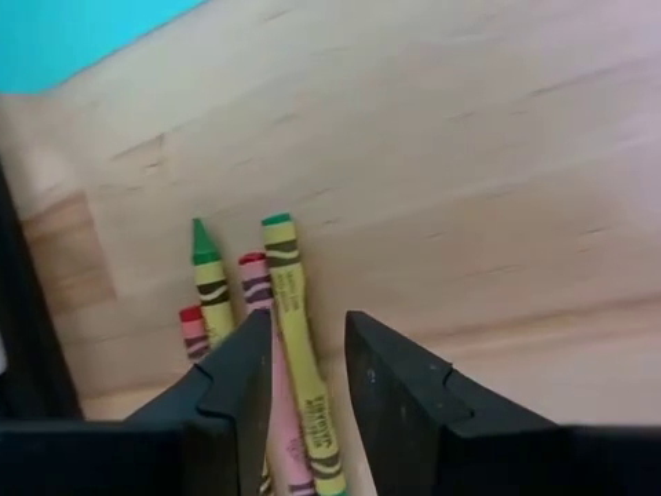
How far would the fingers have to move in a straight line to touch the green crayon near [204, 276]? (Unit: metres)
0.038
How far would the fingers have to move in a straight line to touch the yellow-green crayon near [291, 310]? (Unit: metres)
0.012
